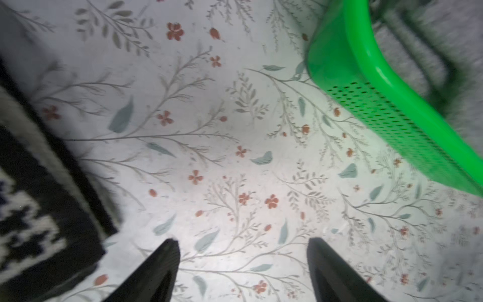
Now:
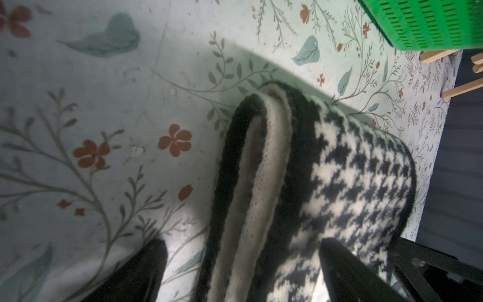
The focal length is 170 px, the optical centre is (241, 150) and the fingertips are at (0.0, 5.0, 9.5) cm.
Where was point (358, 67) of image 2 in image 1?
[388, 185]
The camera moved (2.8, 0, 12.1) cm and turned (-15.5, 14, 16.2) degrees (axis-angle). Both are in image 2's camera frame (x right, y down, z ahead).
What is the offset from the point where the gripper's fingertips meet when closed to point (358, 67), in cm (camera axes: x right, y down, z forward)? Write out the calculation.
Match in image 1: (388, 185)
Lens distortion: small, but non-square pixels can throw off triangulation
Depth by eye ≈ 17.7 cm
Right of the camera ≈ 12.2 cm
Down from the camera ≈ -8.1 cm
From the fingertips = (right, down, depth) - fingertips = (12.2, -8.1, 17.7) - (0.0, 5.0, 9.5) = (12.2, -13.1, 8.2) cm
Would closing now pinch that exact spot? no
